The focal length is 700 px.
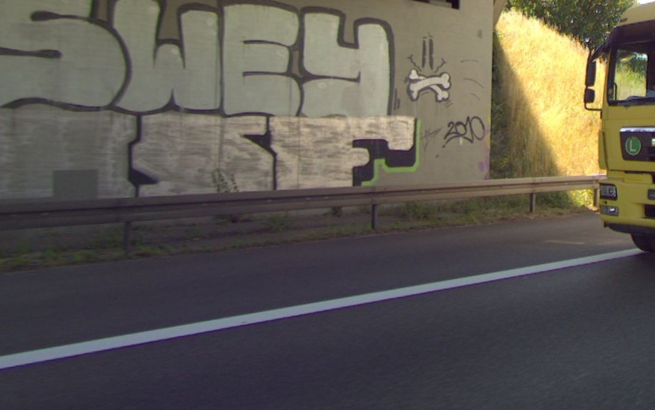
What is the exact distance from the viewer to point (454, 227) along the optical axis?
1151 cm

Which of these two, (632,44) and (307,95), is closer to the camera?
(632,44)

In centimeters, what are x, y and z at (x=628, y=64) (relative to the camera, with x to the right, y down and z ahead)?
(382, -169, 832)

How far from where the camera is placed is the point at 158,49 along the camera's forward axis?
42.1 ft

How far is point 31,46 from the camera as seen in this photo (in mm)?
11788

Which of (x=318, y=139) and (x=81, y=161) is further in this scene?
(x=318, y=139)

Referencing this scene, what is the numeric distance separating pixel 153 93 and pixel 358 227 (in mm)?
4335

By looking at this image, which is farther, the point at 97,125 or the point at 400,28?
the point at 400,28

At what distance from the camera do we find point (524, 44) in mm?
27039

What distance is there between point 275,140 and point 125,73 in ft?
10.1

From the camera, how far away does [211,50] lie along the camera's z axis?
13289mm

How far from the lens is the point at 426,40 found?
15915mm

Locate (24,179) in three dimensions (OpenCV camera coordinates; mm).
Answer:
(-4748, -430, 11959)

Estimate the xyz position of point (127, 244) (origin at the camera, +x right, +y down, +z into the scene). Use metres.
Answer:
(-3.01, 0.56, 11.43)

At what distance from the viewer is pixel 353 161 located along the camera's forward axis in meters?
15.3

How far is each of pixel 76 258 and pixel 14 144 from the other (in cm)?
355

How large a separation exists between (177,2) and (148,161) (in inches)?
110

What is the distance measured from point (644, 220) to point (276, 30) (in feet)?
27.4

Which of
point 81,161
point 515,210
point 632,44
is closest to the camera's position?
point 632,44

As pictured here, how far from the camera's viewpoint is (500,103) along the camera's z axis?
73.4 feet

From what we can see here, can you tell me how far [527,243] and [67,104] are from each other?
7.80 metres

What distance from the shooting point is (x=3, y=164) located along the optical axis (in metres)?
11.8

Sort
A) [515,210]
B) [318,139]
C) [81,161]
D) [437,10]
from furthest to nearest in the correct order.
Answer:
1. [437,10]
2. [318,139]
3. [515,210]
4. [81,161]
